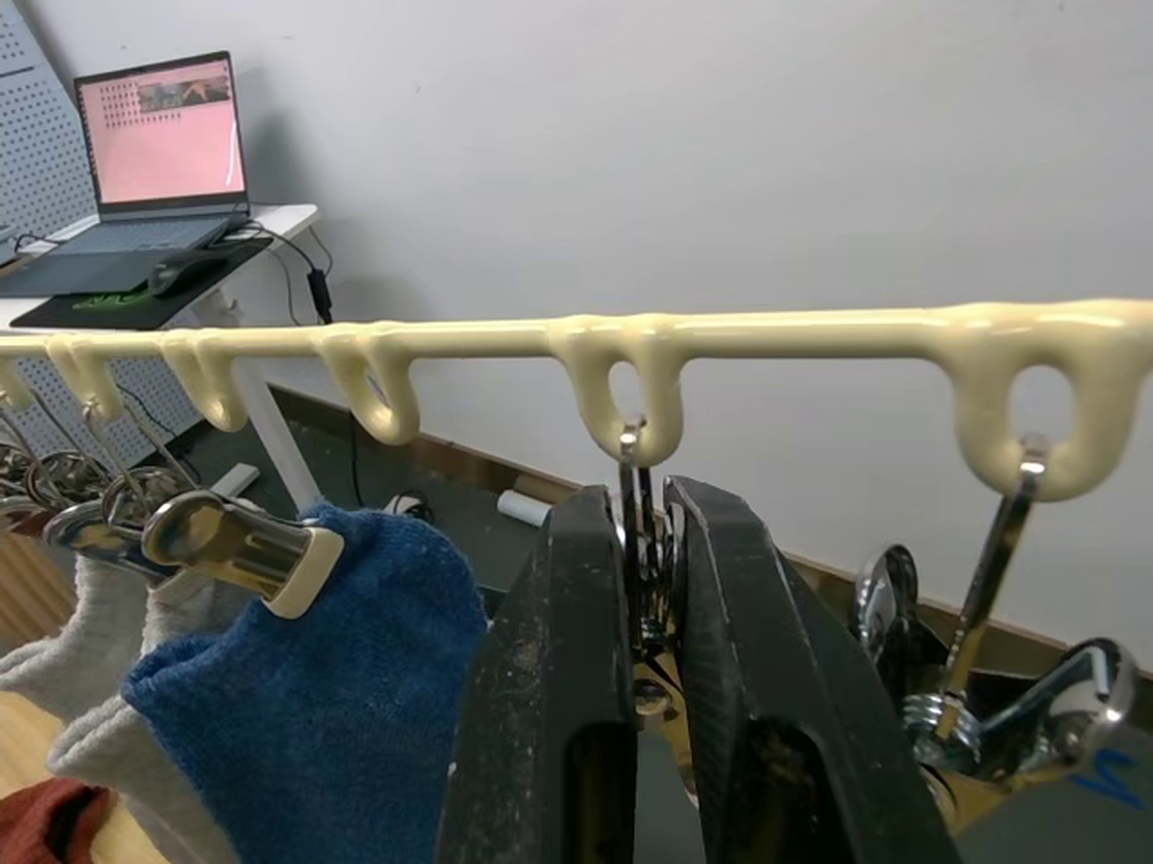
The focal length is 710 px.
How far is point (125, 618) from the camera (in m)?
0.189
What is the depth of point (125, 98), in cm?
112.2
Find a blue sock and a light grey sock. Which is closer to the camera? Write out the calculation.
Blue sock: pixel (310, 728), depth ≈ 16.0 cm
Light grey sock: pixel (65, 674), depth ≈ 18.8 cm
Depths: 16.0 < 18.8
Answer: blue sock
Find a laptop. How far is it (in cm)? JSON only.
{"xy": [163, 121], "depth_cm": 110.0}
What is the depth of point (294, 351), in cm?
9.3
